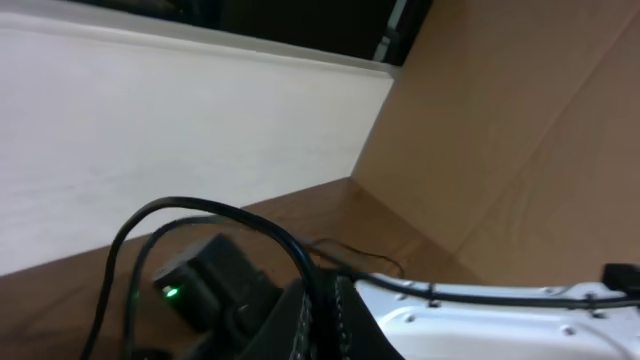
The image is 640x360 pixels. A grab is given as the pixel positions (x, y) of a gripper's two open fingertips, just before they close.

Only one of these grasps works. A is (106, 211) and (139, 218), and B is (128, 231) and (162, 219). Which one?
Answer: B

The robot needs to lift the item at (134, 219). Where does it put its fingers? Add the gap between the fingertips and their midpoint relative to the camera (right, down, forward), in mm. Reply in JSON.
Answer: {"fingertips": [[95, 214], [159, 228]], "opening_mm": 85, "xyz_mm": [-278, 60, 462]}

